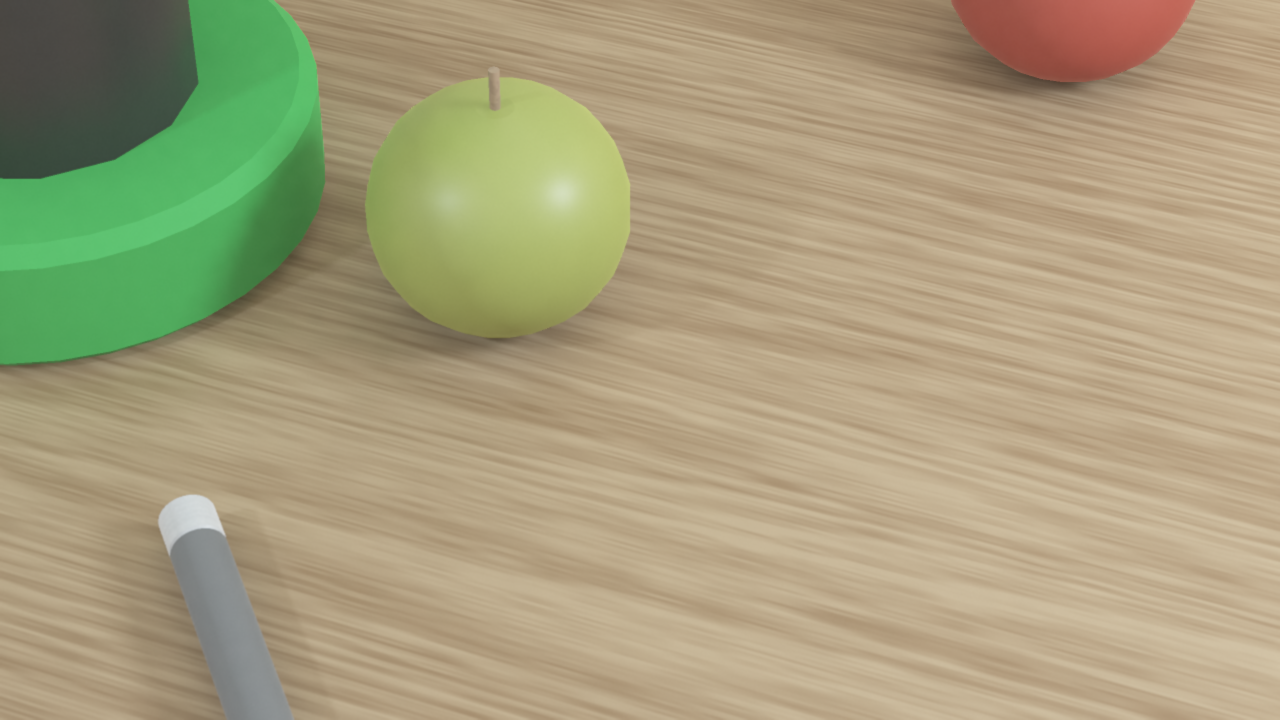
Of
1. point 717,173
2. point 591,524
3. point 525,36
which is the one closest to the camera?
point 591,524

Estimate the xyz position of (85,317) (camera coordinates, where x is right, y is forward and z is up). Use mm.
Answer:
(-126, 596, 10)

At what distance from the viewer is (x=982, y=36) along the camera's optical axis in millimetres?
678

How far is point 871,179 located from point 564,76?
90 mm

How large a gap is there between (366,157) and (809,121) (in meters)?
0.114

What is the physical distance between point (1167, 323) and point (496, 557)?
17.3 cm

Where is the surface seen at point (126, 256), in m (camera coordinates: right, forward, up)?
(-0.115, 0.590, 0.023)

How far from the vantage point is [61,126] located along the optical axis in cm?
59.7

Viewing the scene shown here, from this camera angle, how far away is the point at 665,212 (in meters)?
0.652

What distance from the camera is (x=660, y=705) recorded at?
0.529 m

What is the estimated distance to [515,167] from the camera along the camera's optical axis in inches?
22.78

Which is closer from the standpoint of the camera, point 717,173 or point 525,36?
point 717,173

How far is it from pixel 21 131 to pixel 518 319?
120mm

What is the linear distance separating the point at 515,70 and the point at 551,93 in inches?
3.99

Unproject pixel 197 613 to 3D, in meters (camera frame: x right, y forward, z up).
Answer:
(-0.090, 0.535, -0.051)

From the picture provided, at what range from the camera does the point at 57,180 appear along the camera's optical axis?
0.602 metres

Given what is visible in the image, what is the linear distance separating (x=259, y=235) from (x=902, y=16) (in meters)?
0.201

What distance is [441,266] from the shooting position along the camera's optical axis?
1.910ft

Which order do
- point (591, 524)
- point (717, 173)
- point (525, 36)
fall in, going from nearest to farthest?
point (591, 524), point (717, 173), point (525, 36)

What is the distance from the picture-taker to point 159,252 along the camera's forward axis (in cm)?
59.4

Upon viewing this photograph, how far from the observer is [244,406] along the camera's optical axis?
1.957 feet

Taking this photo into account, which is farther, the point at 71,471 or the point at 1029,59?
the point at 1029,59

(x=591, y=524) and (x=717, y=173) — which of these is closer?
(x=591, y=524)
